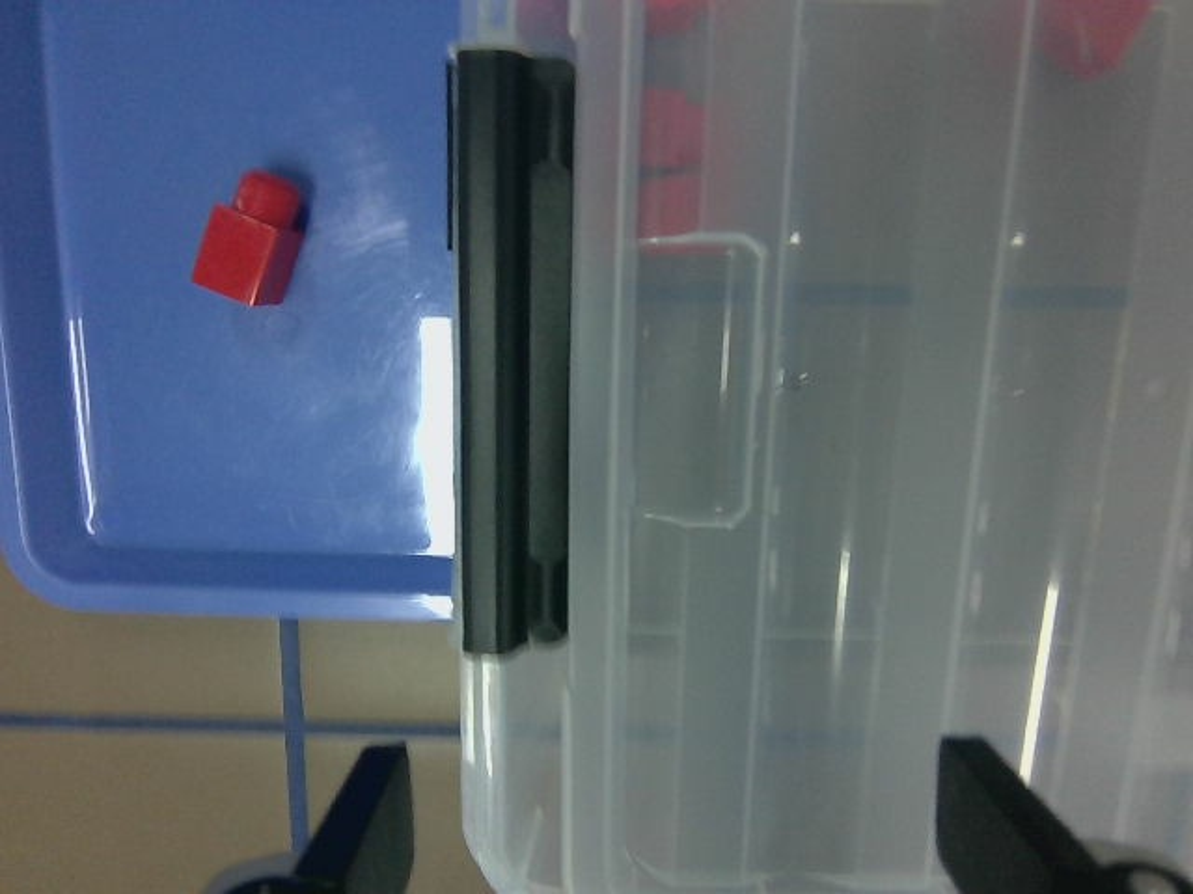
which way should the lid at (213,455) move sideways to be horizontally centered in the image? one word please.
right

To drag the lid across to the red block at (250,246), does it go up or down in the image?
up

With the wrist camera held in place, toward which side should the red block at (250,246) be moved to centre it horizontally in the image?
right

